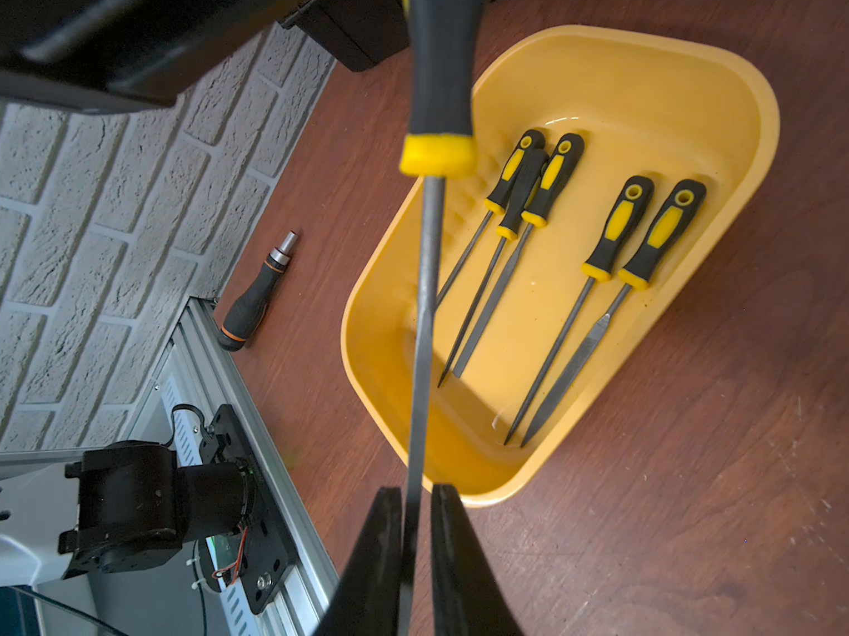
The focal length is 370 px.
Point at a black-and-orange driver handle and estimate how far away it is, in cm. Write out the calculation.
Position in the image: (245, 315)
Edges: (225, 348), (294, 233)
Apparent size = sqrt((294 - 225)^2 + (348 - 233)^2) = 134 px
Physical size: about 14.9 cm
Distance = focal length * physical size / apparent size = 370 * 14.9 / 134 = 41.1 cm
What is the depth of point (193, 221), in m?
0.519
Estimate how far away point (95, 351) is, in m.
0.534
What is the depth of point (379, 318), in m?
0.291
